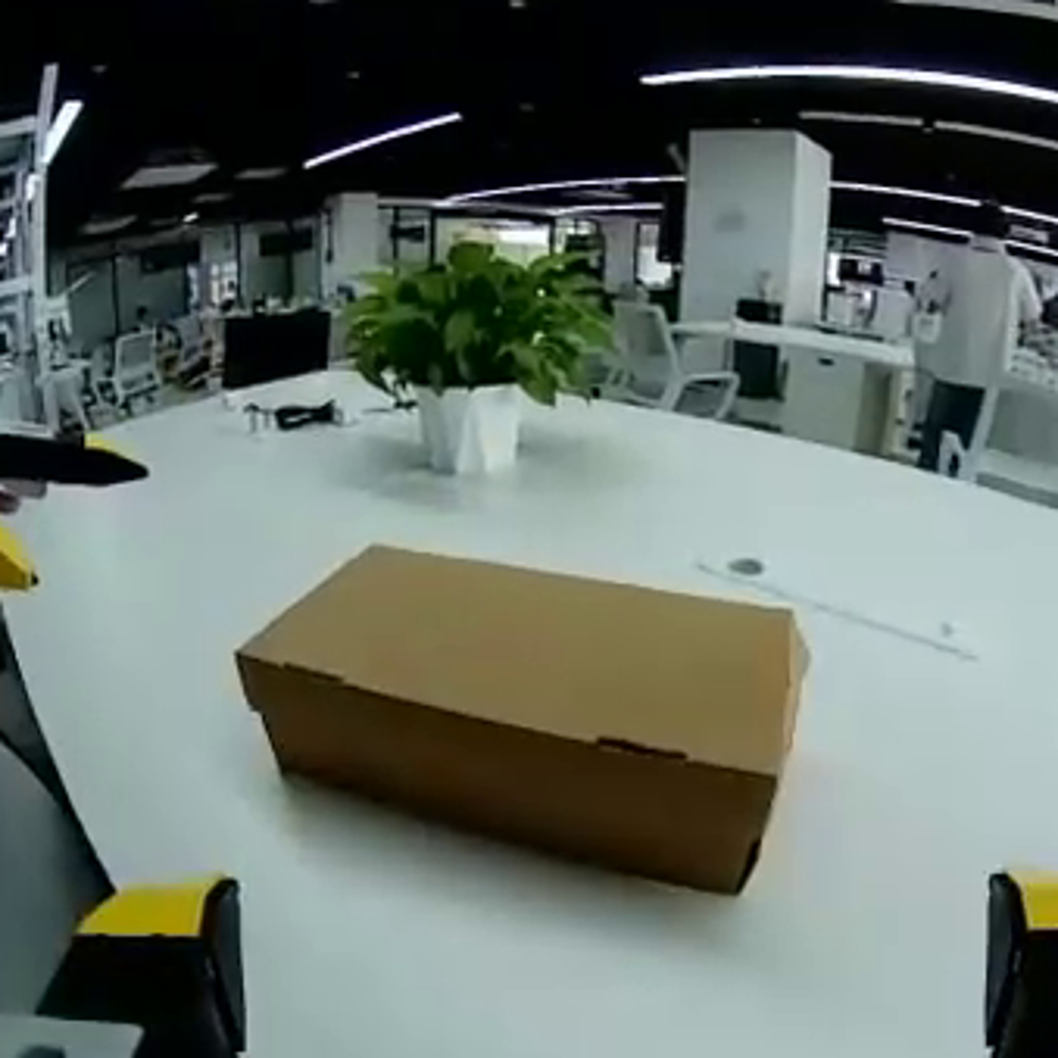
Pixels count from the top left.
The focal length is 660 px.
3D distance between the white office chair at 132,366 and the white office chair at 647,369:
438.8 cm.
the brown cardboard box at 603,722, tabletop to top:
9.5 cm.
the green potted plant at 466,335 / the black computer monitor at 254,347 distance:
253.5 cm.
